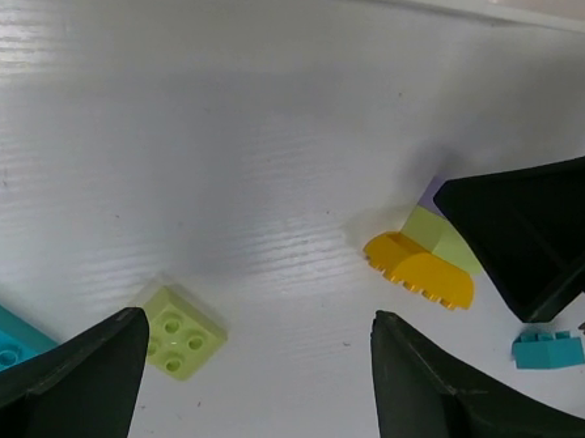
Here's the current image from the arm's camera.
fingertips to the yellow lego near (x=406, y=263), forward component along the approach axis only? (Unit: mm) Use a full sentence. Along the gripper's pointing direction, the yellow lego near (x=406, y=263) lies ahead of the fingertips by 89 millimeters.
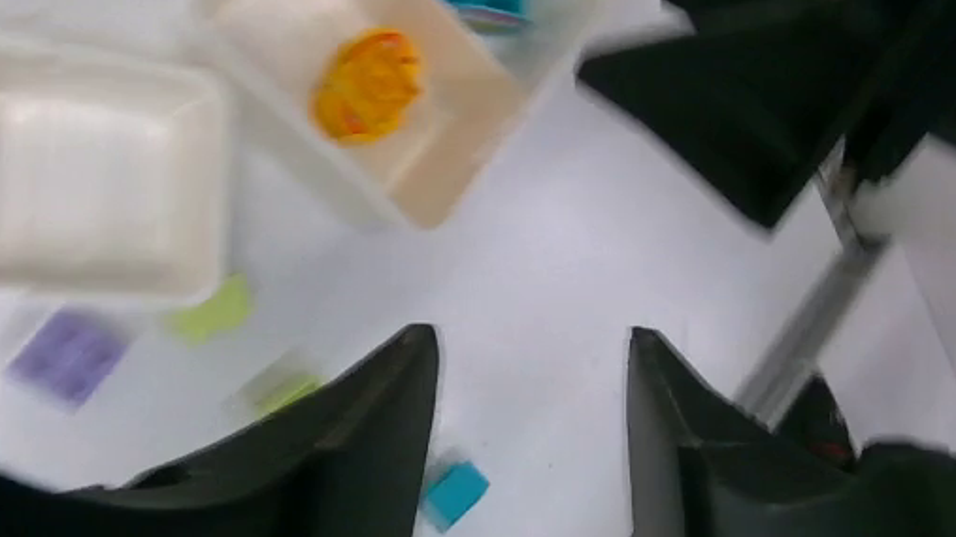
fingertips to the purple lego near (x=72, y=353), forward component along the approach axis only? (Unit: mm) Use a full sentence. Along the gripper's pointing direction, the purple lego near (x=72, y=353) lies ahead of the fingertips by 91 millimeters.
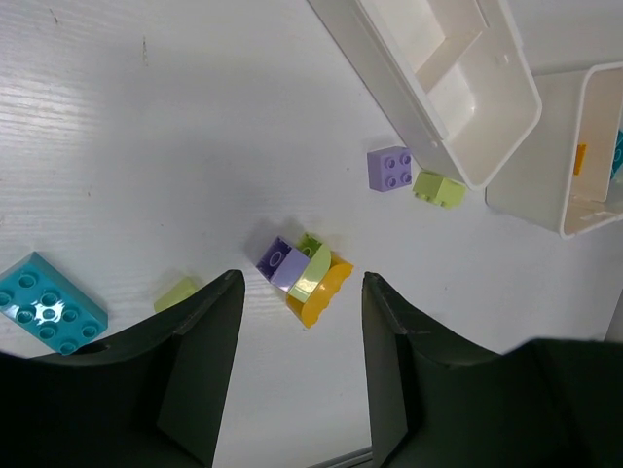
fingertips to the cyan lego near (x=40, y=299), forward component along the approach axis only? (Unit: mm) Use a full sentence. Along the gripper's pointing direction, the cyan lego near (x=40, y=299) lies ahead of the fingertips by 31 millimeters.
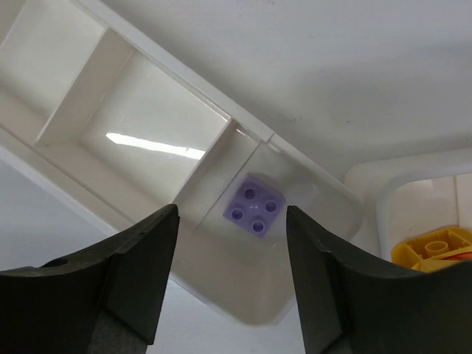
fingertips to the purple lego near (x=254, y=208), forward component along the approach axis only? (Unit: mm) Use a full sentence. Along the gripper's pointing direction, the purple lego near (x=254, y=208) lies ahead of the fingertips by 30 millimeters.
